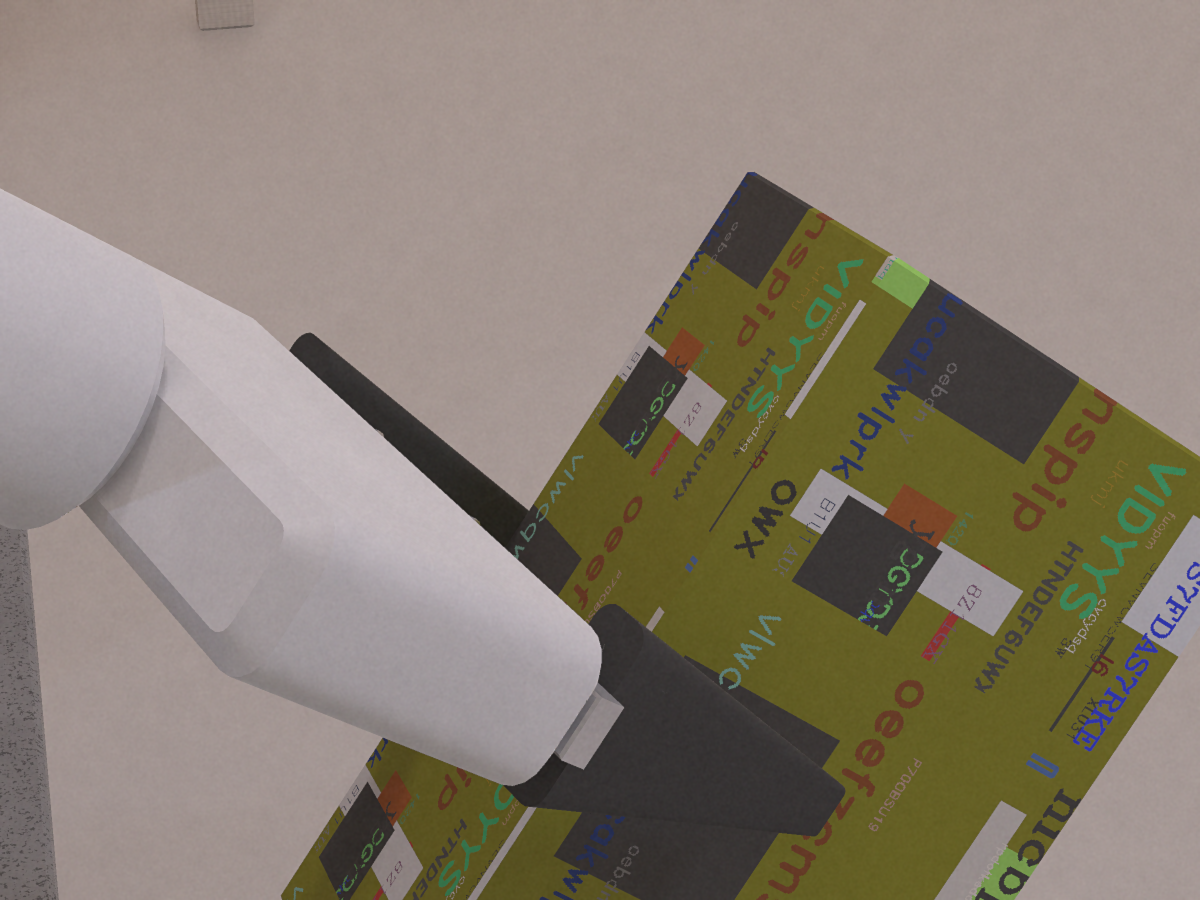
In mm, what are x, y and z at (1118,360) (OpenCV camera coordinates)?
(470, -81, 2506)

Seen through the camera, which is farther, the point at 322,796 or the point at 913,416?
the point at 322,796

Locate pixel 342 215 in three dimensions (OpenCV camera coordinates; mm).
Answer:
(-266, -242, 2856)

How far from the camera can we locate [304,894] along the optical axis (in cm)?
53.6

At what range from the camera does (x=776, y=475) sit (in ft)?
1.544

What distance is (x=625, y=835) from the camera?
1.585 ft

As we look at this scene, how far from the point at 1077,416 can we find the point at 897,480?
0.115ft

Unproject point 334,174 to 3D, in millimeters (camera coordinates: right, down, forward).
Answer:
(-285, -295, 2966)

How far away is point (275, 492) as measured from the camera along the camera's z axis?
378 mm

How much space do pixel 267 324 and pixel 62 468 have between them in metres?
2.225

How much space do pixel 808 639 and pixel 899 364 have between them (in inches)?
2.01

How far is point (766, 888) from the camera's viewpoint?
496mm

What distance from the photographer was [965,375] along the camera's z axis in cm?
47.6

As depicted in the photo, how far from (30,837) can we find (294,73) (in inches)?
101.22

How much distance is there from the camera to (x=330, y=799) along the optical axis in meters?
1.876

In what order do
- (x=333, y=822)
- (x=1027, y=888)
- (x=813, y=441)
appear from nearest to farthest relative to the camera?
(x=813, y=441)
(x=333, y=822)
(x=1027, y=888)

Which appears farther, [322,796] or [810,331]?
[322,796]

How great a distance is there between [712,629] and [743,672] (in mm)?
11

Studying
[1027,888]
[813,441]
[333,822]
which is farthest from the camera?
[1027,888]

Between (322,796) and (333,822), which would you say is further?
(322,796)

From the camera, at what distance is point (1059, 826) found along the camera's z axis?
0.511 metres

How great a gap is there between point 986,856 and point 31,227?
0.717ft

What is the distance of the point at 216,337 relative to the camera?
452mm
